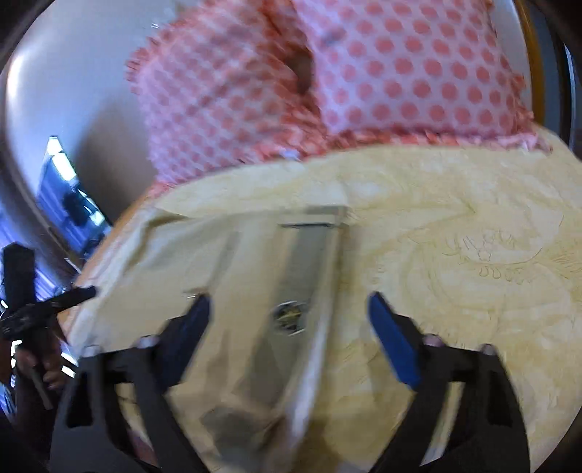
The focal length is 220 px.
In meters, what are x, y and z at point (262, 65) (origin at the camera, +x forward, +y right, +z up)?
(0.299, -0.047, 0.301)

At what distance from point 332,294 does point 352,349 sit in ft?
0.12

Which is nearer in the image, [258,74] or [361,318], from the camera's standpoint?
[361,318]

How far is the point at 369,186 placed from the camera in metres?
0.22

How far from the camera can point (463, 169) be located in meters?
0.18

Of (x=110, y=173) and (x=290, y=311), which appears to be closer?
(x=290, y=311)

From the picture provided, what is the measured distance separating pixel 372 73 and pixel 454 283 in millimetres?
277

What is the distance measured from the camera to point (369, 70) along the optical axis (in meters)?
0.23

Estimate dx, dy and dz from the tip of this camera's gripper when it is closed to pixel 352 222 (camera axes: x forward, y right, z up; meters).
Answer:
(0.058, 0.053, 0.052)

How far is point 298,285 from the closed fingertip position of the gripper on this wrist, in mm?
17

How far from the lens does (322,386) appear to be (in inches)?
4.04

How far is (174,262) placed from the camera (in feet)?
0.71

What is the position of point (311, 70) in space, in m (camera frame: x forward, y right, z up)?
(0.335, 0.040, 0.320)

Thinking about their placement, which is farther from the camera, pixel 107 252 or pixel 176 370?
pixel 107 252

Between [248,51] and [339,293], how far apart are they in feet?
1.32

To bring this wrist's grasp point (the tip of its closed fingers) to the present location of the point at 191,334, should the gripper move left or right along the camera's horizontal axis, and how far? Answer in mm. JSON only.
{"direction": "left", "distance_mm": 43}

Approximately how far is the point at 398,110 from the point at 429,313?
268mm

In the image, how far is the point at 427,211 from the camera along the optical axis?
16.5 centimetres

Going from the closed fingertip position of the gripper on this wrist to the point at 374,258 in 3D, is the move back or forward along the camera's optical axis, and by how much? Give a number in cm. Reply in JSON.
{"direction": "forward", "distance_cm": 2.5}

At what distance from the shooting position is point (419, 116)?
0.771ft

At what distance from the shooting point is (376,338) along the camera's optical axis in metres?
0.11

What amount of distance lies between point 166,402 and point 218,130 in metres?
0.42

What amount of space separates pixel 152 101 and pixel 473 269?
24.24 inches

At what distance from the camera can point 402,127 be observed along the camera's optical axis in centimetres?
26.0

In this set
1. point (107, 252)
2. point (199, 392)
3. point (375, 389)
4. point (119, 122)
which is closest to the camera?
point (375, 389)

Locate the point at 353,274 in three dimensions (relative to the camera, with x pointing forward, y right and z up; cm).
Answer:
(15.1, 4.4, -2.4)

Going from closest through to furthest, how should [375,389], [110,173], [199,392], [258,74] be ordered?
[375,389], [199,392], [258,74], [110,173]
